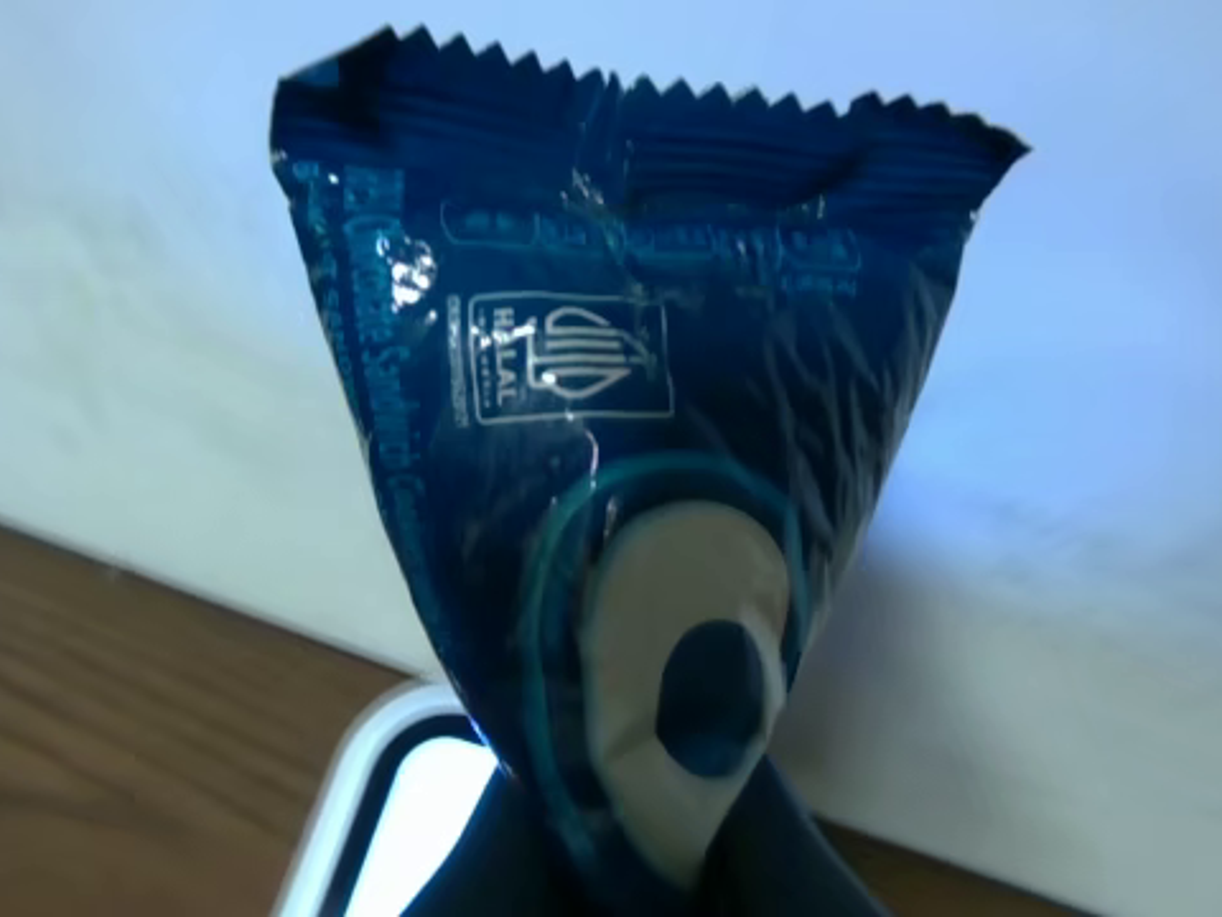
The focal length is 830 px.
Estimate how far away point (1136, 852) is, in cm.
22.3
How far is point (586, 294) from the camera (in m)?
0.061
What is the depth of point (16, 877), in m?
0.215
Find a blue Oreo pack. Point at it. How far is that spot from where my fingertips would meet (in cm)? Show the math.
Where the fingertips would meet: at (614, 758), depth ~ 9.5 cm
Blue Oreo pack: at (632, 268), depth ~ 6.3 cm
Forward = object depth - fingertip depth = 6.3 - 9.5 = -3.2 cm
Right of the fingertips ~ 0.1 cm
Down from the fingertips ~ -4.9 cm
Distance = sqrt(forward**2 + right**2 + down**2) = sqrt((-3.2)**2 + 0.1**2 + (-4.9)**2) = 5.9 cm
